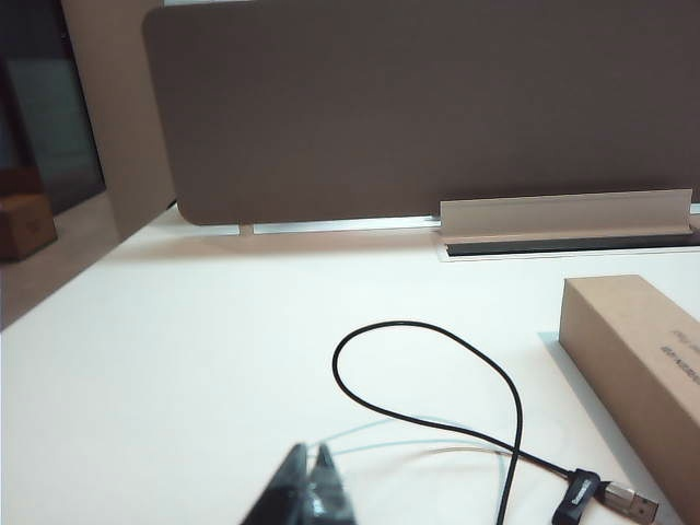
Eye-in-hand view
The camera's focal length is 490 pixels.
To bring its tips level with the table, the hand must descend 0.188 metres.
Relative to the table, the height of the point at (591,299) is 0.066 metres.
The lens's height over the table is 0.258 metres.
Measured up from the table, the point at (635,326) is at 0.068 metres.
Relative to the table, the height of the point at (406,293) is 0.000 metres.
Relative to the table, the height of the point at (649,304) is 0.067 metres.
